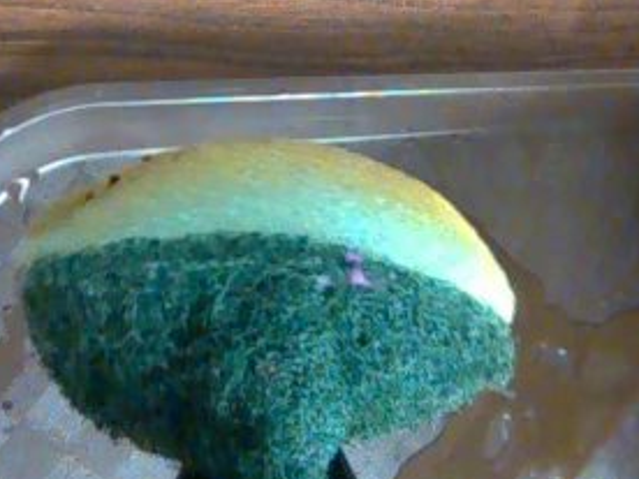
Q: Need depth of pixel <309, 126> from the camera. Give it in centimetres. Number only.
A: 19.1
Q: Need depth of pixel <278, 209> from the camera. Give it in centimetres. Number only.
A: 8.5
Q: Need depth of pixel <75, 153> from the camera. Give it in centimetres. Number only.
A: 16.2
Q: Need depth of pixel <10, 267> from the camera. Give it in centimetres. Number only.
A: 15.9
Q: Need depth of pixel <434, 473> from the camera. Give it in centimetres. Number only.
A: 22.5
Q: Need depth of pixel <195, 438> from the camera. Give it in centimetres. Number only.
A: 7.8
